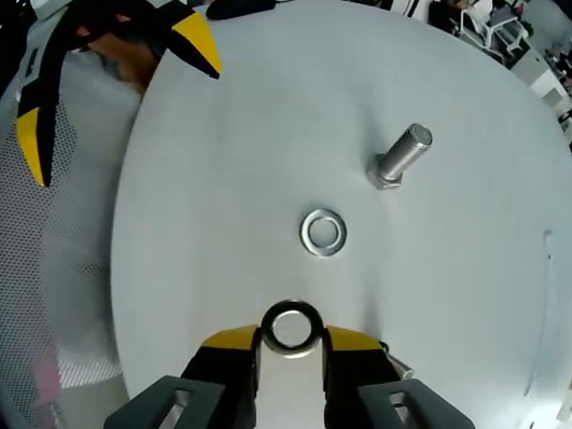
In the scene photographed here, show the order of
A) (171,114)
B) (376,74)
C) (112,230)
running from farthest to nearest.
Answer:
(376,74) → (171,114) → (112,230)

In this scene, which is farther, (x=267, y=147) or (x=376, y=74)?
(x=376, y=74)

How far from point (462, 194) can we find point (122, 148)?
36.2 cm

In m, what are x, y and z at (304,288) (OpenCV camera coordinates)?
(0.014, 0.054, 0.161)

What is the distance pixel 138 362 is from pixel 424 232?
280 mm

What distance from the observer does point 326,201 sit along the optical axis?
0.178 metres

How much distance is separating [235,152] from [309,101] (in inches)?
3.48

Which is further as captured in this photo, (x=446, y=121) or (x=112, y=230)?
(x=446, y=121)

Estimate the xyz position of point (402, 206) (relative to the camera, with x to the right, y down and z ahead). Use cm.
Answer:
(10.0, -0.8, 17.9)

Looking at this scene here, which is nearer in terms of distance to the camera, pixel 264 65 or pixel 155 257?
pixel 155 257

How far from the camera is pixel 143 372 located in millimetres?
137

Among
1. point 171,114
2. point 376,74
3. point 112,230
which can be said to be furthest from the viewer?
point 376,74

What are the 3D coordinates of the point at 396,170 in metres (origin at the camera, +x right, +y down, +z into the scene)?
(0.084, -0.034, 0.158)

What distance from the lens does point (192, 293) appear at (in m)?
0.157

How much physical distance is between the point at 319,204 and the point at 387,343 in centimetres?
12.6

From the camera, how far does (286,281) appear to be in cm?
16.2

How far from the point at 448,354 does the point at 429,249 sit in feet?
0.353

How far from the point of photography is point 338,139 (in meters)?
0.193

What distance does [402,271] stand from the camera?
165 mm

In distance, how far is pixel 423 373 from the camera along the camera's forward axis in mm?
141

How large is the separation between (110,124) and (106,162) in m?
0.043

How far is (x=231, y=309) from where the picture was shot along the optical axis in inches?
6.11

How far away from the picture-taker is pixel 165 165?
18.4cm
